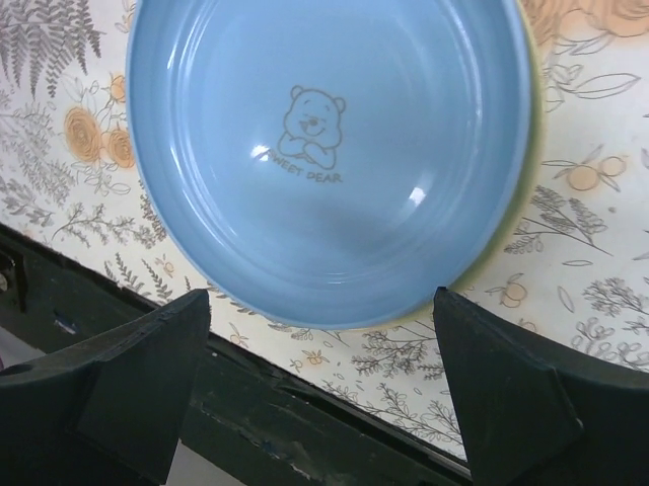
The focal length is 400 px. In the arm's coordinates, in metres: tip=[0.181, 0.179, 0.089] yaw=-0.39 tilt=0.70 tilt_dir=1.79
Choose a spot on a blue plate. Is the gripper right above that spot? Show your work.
Blue plate: at (330, 147)
Spot straight below the gripper: (373, 253)
Offset right in the image ≈ -0.025 m
Offset up in the image ≈ 0.050 m
Image right, in the arm's axes = (cos(yaw), sin(yaw)) = (cos(-0.39), sin(-0.39)) = (0.925, -0.380)
Image up, in the arm's axes = (-sin(yaw), cos(yaw)) = (0.380, 0.925)
Move = offset right × image right + offset up × image up = -0.025 × (0.925, -0.380) + 0.050 × (0.380, 0.925) = (-0.004, 0.056) m
Target = tip + move = (0.181, 0.179) + (-0.004, 0.056) = (0.177, 0.235) m
Length of the move = √((-0.004)² + 0.056²) = 0.056 m
Lined up (within 0.02 m)? 0.056 ≥ 0.02, so no
